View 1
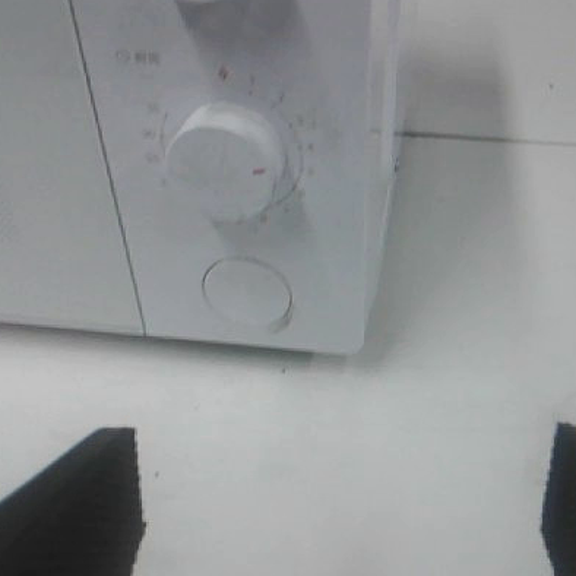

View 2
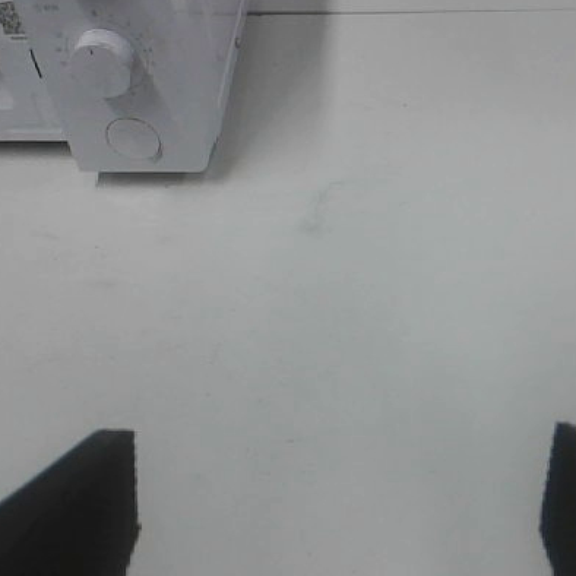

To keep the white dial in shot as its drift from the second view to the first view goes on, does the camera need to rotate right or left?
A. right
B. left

A

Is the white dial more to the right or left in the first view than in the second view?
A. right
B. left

A

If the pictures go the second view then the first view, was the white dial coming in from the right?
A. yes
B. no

B

